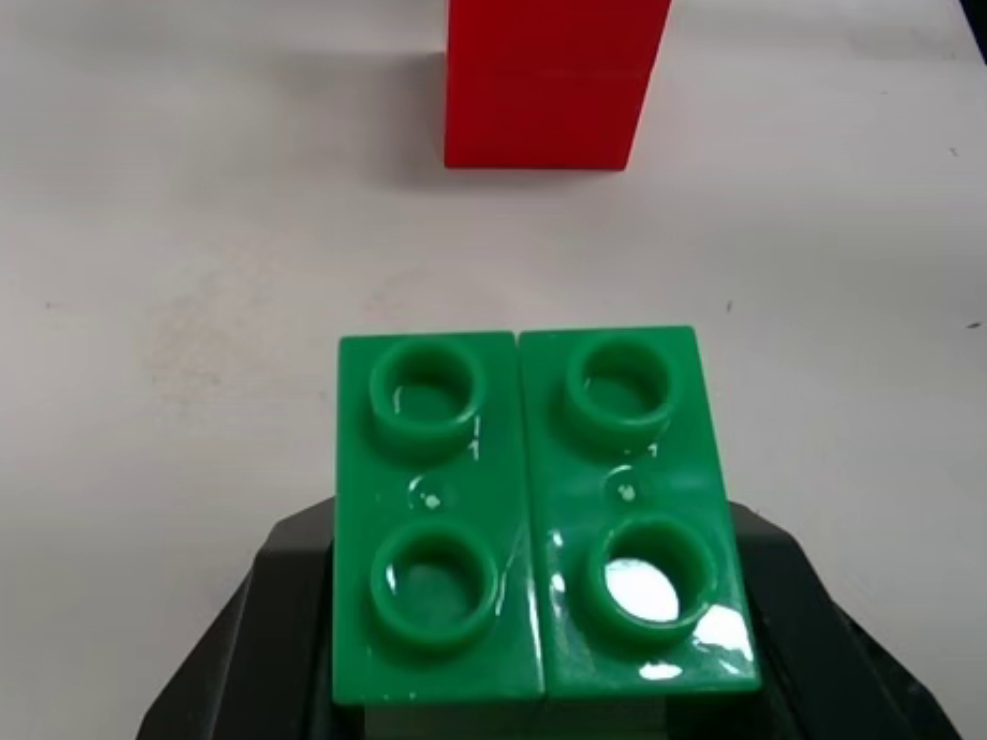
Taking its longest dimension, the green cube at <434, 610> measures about 4 centimetres.
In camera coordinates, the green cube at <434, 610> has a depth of 7 centimetres.
